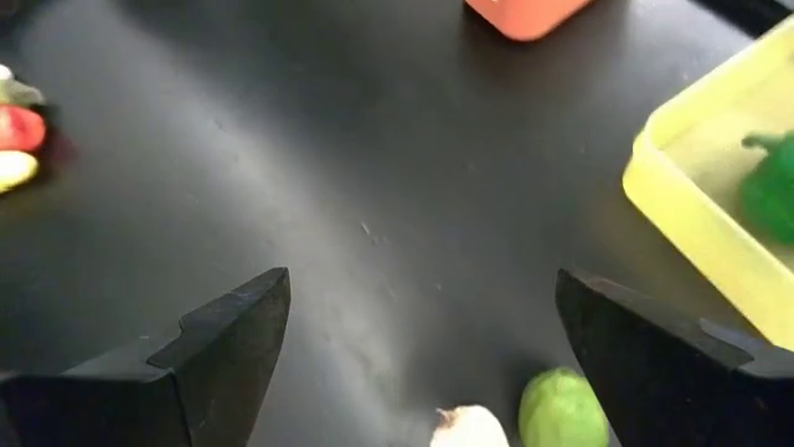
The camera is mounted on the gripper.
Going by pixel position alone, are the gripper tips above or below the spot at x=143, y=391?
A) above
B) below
A) above
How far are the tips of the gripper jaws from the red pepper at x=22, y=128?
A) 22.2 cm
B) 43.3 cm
B) 43.3 cm
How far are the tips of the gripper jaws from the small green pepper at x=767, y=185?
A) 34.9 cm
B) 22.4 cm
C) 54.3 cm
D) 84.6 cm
B) 22.4 cm
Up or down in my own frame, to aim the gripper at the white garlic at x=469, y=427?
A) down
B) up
A) down
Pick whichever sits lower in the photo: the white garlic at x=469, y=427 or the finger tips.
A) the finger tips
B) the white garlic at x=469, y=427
B) the white garlic at x=469, y=427
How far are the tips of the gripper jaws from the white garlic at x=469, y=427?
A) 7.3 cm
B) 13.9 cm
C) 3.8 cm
B) 13.9 cm
